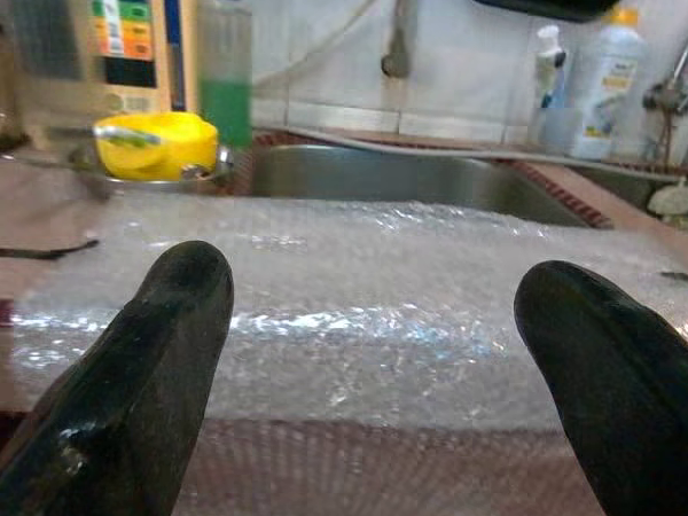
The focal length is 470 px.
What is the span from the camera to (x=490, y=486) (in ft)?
1.05

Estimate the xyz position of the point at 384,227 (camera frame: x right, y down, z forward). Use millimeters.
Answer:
(32, -24, 368)

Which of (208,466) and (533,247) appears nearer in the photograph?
(208,466)

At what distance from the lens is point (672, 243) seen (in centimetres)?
46.1

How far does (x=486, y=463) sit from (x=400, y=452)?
5.8cm

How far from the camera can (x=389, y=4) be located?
0.69 metres

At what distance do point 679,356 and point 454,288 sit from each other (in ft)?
0.77

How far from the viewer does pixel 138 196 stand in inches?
14.81

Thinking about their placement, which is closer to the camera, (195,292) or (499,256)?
(195,292)

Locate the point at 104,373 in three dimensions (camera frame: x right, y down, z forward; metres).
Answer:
(-0.032, 0.015, 0.061)

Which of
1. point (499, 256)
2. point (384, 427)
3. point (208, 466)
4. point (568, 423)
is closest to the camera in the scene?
point (568, 423)

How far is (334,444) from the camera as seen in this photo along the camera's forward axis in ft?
0.94

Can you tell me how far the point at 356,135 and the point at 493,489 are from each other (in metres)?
0.55

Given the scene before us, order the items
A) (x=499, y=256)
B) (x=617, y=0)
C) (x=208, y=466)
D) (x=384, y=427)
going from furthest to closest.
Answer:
(x=617, y=0) → (x=499, y=256) → (x=208, y=466) → (x=384, y=427)

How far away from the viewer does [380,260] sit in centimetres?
32.1

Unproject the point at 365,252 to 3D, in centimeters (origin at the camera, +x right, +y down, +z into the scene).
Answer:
(1.5, -0.4, 32.9)

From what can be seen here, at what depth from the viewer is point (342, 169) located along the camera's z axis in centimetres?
71.4

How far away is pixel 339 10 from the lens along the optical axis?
69.4 centimetres

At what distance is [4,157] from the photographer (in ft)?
1.57

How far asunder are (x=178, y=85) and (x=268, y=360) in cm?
43.2

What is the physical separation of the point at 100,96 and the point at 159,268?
53.9 cm

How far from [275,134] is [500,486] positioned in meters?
0.55

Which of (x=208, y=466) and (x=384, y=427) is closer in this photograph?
(x=384, y=427)
